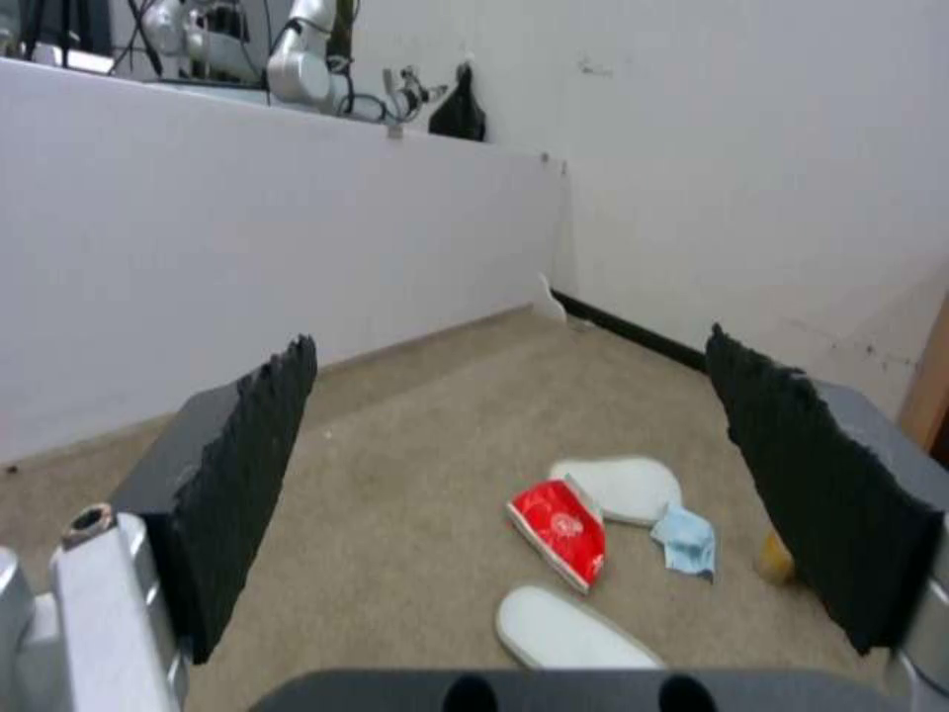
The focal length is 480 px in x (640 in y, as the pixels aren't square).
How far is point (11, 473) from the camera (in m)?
0.667
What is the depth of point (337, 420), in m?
0.942
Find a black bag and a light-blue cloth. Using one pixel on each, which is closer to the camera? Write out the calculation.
Black bag: pixel (460, 117), depth ≈ 194.6 cm
Light-blue cloth: pixel (687, 537), depth ≈ 79.0 cm
Comparison: 79.0 < 194.6
Answer: light-blue cloth
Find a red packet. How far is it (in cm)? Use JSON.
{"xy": [559, 517], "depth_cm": 75.6}
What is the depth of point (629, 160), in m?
1.616
